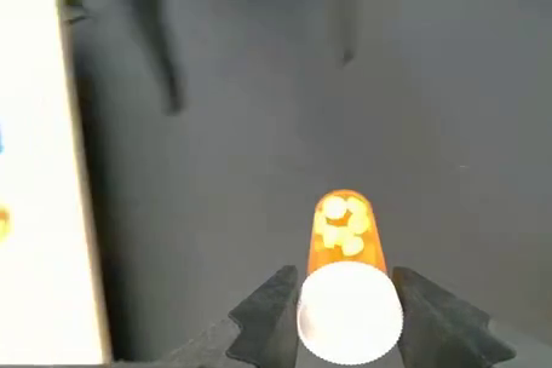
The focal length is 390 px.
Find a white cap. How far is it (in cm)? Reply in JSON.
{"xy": [349, 309], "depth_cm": 8.9}
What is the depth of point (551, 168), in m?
0.291
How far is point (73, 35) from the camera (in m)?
0.383
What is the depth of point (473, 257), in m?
0.289
